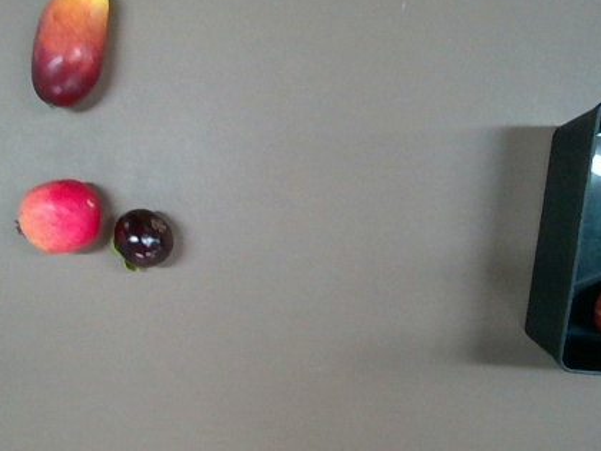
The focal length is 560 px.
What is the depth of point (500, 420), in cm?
61.2
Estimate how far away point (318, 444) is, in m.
0.627
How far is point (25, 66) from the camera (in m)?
0.580
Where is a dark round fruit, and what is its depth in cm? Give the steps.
Pixel: (143, 239)
Opposite edges: (113, 238), (172, 238)
Size in pixels = 172 - 113 = 59 px
Real size ~ 5.8 cm
Distance from the camera = focal length * real size / size in pixels = 560 * 5.8 / 59 = 55.1 cm
